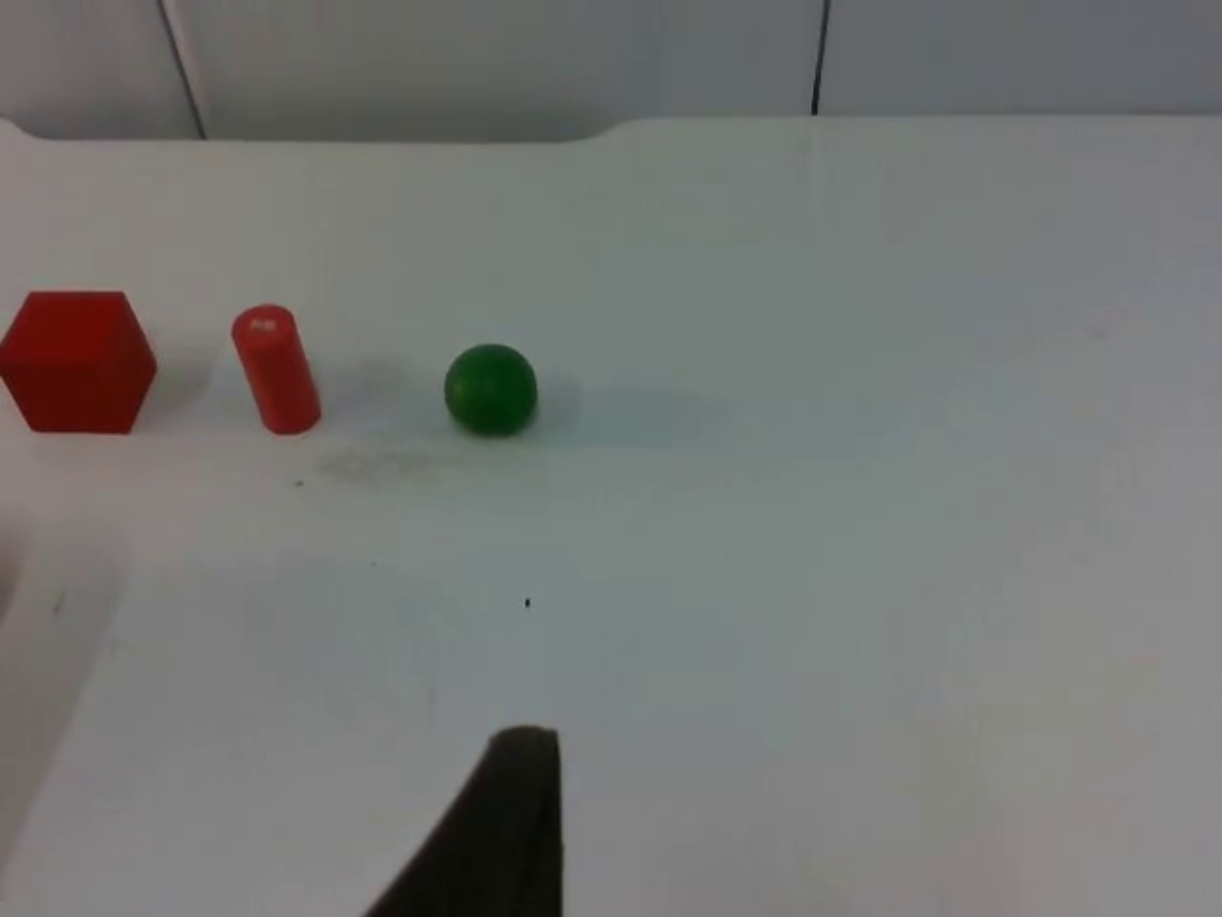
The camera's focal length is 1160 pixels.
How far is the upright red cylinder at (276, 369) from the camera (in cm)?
57.6
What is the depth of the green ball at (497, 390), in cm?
54.3
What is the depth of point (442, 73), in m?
0.74
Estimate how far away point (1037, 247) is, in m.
0.66
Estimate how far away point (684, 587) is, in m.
0.51
